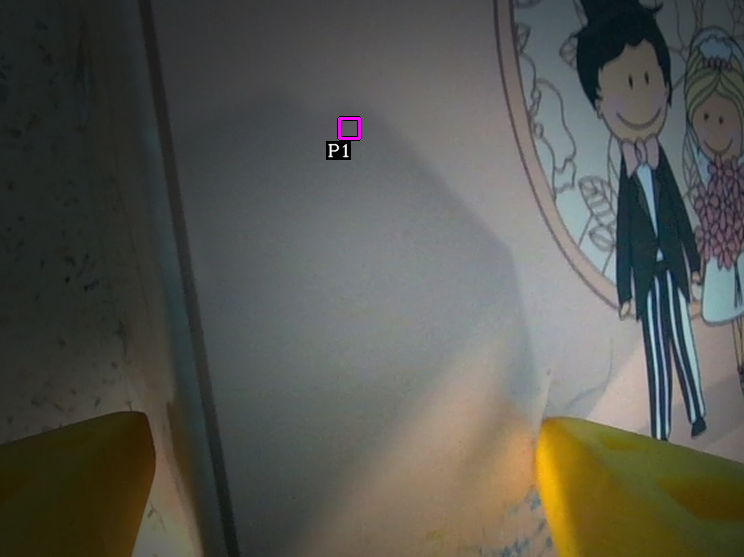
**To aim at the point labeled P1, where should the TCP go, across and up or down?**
Right: 0.1 cm, up: 5.4 cm

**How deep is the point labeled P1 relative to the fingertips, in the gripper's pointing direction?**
0.7 cm

